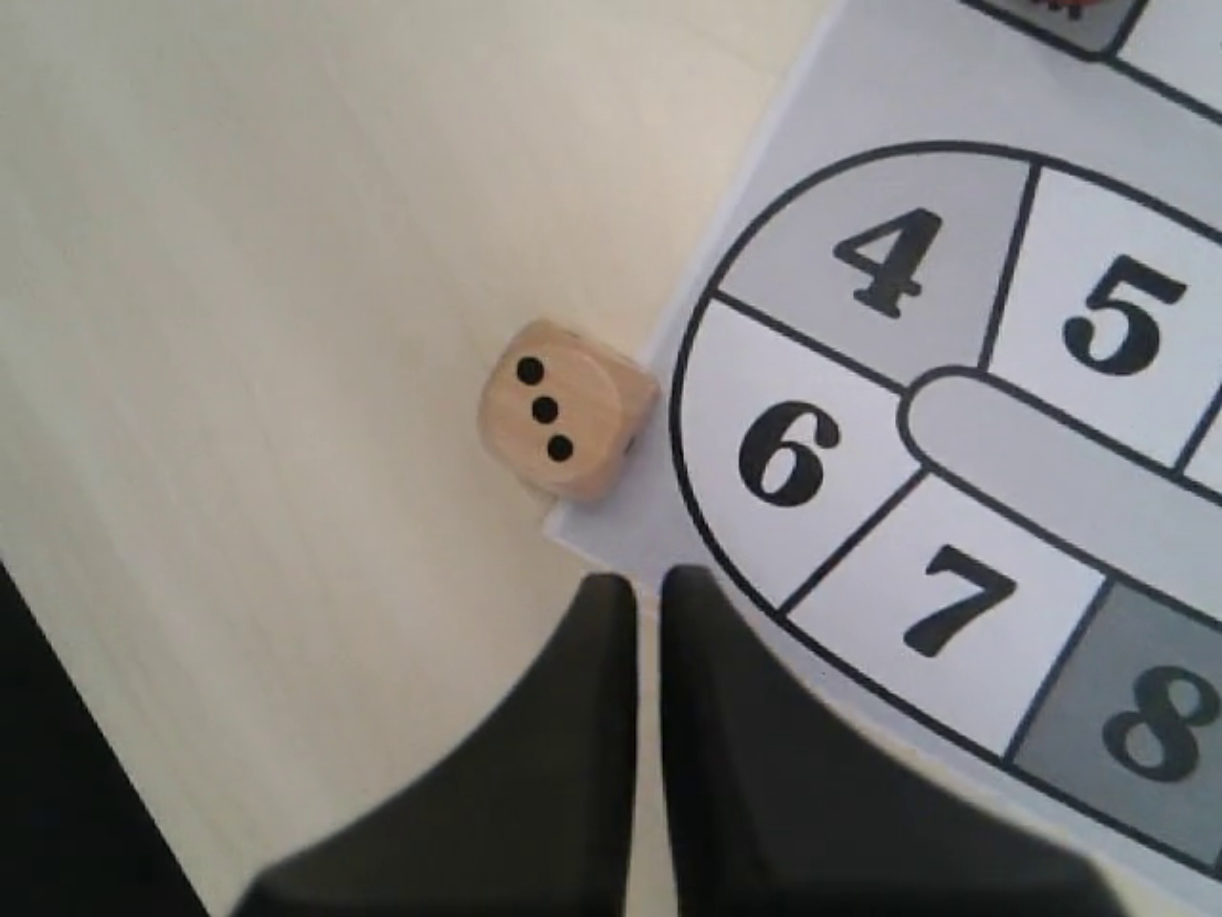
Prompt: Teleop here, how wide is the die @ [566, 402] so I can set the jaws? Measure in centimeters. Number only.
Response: 3.0

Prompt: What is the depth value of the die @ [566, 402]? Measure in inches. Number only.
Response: 7.2

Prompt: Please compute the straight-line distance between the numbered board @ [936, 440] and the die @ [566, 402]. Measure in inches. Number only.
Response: 3.2

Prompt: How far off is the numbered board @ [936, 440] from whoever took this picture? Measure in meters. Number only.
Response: 0.202

